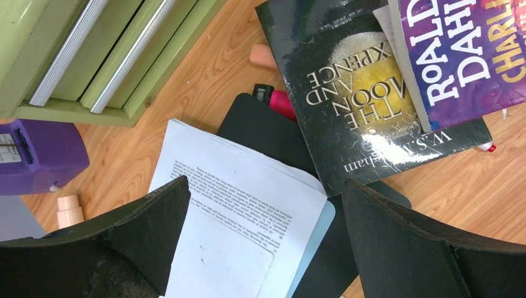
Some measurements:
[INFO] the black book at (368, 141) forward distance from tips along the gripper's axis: 8 cm.
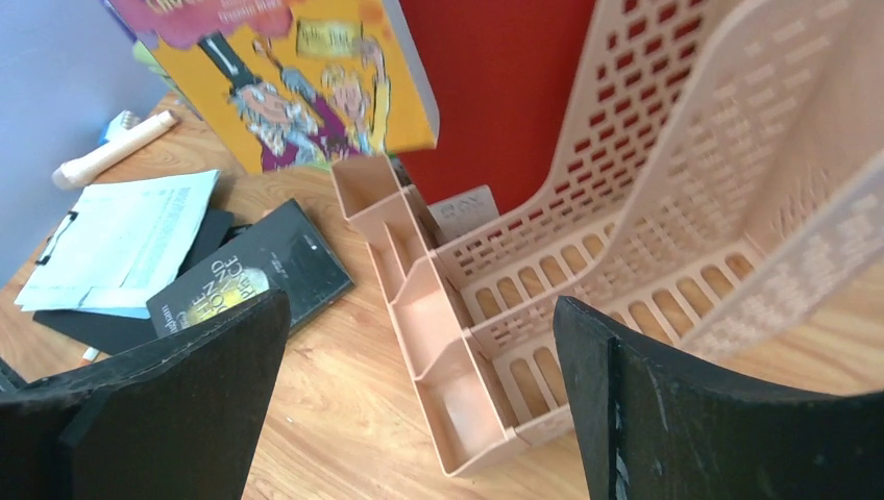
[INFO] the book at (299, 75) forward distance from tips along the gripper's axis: 13 cm.
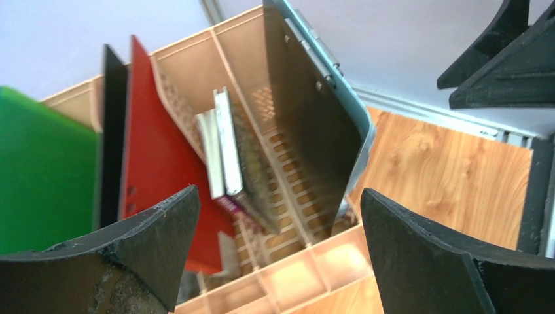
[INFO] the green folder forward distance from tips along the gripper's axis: 14 cm.
